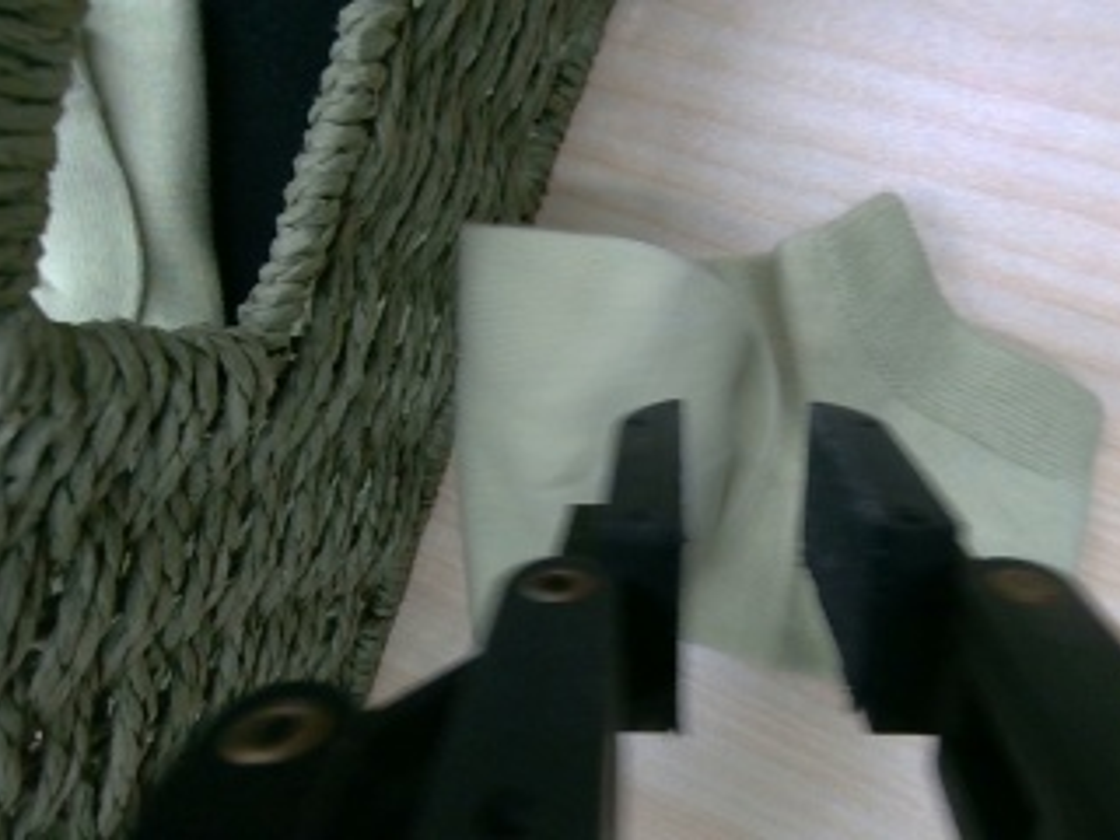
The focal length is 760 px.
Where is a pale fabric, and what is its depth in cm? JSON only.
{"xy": [610, 327], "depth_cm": 11.9}
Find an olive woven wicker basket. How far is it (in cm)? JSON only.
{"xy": [190, 470], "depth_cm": 9.1}
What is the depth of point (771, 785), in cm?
15.7
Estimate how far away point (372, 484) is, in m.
0.14
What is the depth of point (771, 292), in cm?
14.7
